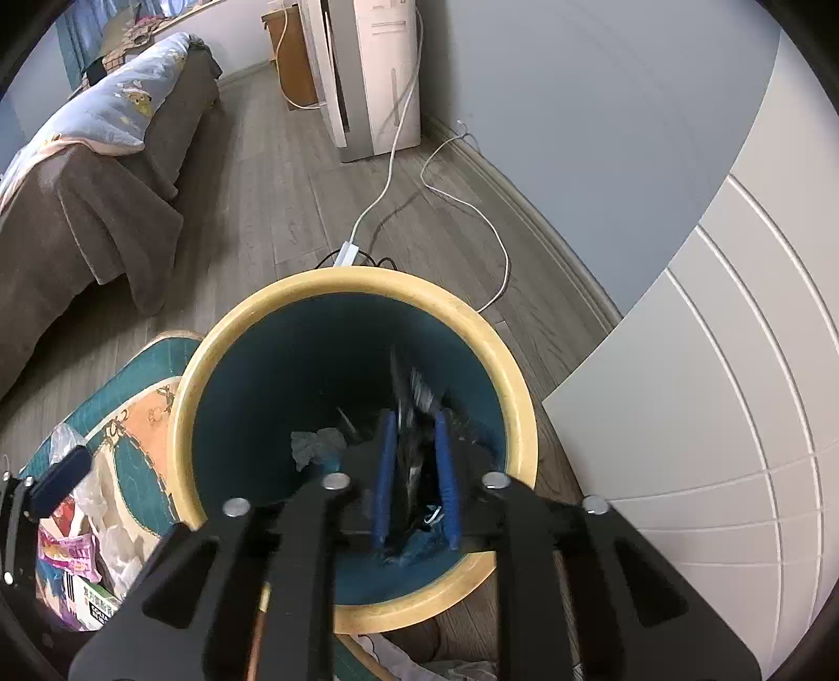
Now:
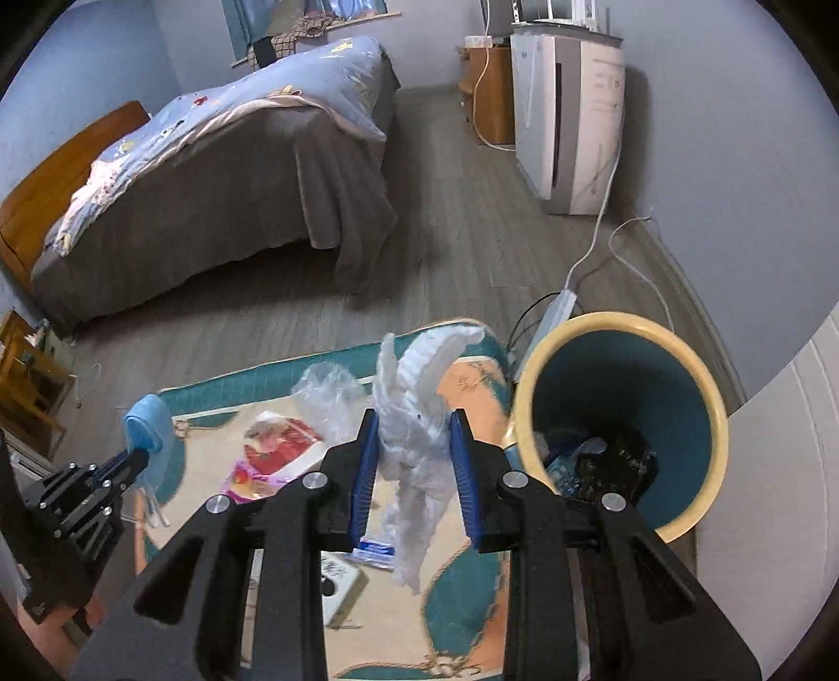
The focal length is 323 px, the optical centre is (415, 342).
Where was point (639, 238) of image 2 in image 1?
[459, 159]
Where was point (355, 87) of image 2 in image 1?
[127, 99]
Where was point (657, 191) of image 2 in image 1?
[467, 102]
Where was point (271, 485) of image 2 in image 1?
[65, 547]
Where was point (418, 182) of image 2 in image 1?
[220, 170]
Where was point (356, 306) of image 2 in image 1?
[157, 327]
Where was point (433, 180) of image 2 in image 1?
[236, 163]
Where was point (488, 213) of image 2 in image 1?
[283, 181]
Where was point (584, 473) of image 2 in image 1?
hidden
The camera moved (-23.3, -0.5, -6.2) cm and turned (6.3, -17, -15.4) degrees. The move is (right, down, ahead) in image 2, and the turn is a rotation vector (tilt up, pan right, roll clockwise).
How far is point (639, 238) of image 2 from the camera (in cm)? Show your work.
In image 1: (459, 159)
Lens distortion: too large to triangulate
Depth by eye ≈ 74.0 cm
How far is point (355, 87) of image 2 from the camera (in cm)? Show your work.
In image 1: (127, 99)
Lens distortion: too large to triangulate
Depth by eye ≈ 64.9 cm
